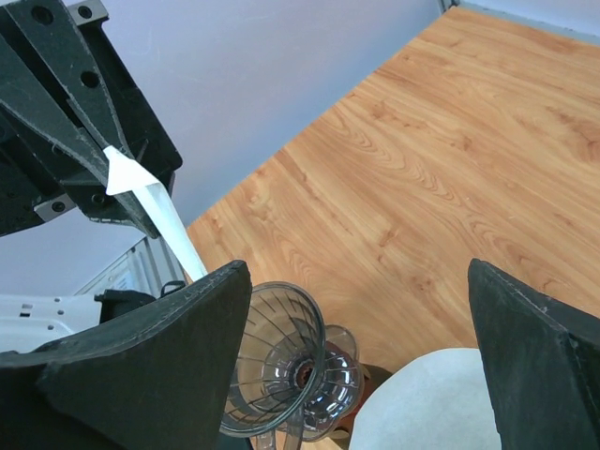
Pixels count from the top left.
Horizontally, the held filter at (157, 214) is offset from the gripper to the left.
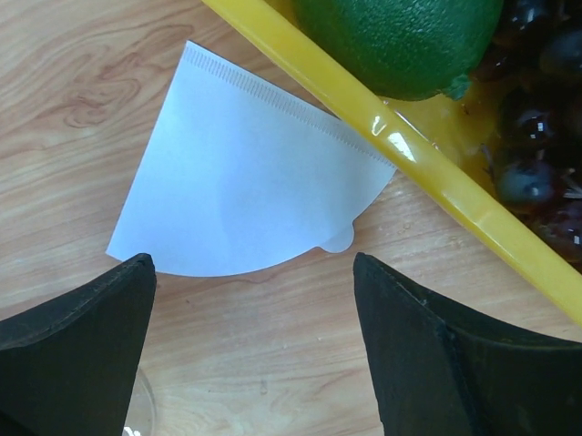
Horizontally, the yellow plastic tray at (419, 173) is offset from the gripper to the right.
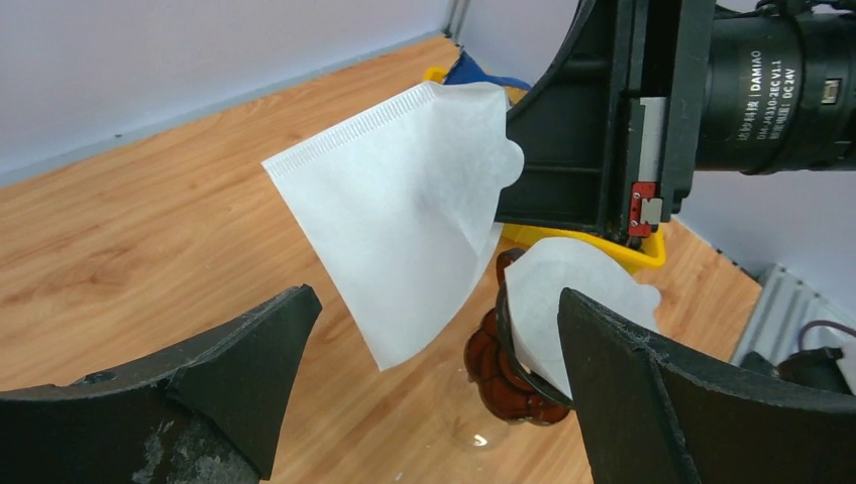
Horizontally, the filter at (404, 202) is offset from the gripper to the left.
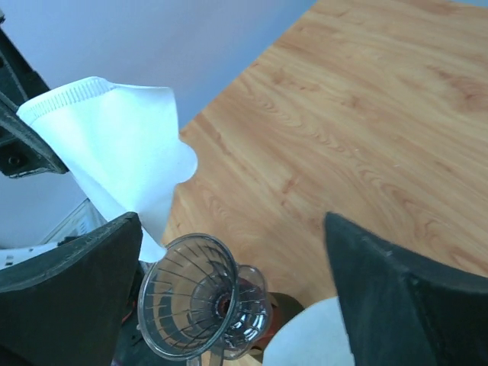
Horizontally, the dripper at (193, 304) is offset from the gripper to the left.
